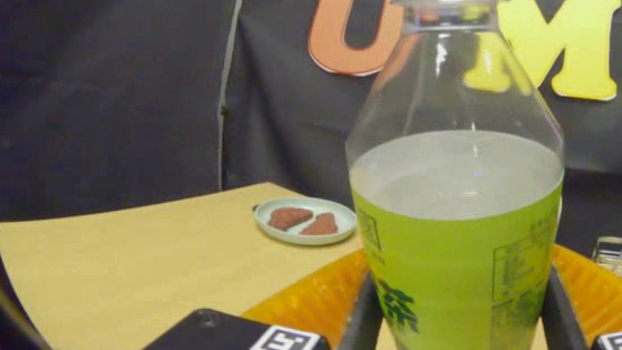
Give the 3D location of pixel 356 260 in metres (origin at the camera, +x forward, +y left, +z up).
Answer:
(0.145, -0.016, -0.040)

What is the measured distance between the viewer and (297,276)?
22.20 inches

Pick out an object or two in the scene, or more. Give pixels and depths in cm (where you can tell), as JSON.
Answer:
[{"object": "small clear glass cup", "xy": [619, 258]}, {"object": "orange ribbed mat", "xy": [311, 295], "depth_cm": 12.1}, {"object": "clear plastic bottle", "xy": [457, 184]}, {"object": "small round pale-green plate", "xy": [304, 219], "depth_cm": 76.7}, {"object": "light wooden table", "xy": [120, 270]}]

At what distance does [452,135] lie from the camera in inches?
3.18

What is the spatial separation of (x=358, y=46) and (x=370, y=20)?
8.2 centimetres

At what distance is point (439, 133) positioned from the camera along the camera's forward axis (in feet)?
0.269

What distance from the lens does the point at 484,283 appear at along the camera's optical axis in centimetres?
8.8

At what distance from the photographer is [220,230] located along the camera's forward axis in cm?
72.0

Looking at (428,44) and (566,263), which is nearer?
(428,44)

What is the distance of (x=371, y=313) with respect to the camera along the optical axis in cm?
11.8

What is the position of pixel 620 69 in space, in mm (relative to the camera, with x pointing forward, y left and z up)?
(480, -594, 223)

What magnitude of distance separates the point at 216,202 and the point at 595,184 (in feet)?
2.825

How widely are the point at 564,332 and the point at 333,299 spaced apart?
0.074 metres

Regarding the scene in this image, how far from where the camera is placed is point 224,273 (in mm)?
554

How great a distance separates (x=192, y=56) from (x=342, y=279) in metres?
1.076

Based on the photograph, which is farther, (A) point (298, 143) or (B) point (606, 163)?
(A) point (298, 143)

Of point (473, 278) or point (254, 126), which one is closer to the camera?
point (473, 278)

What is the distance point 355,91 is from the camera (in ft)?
2.850
